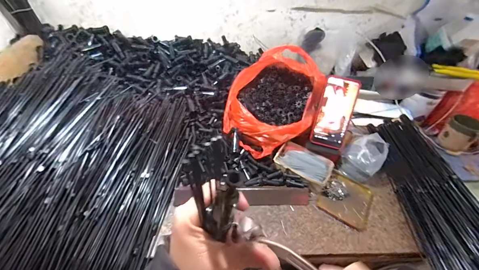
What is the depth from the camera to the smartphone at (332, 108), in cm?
56.9
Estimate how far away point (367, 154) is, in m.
0.553
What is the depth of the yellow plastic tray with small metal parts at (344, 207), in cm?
54.2
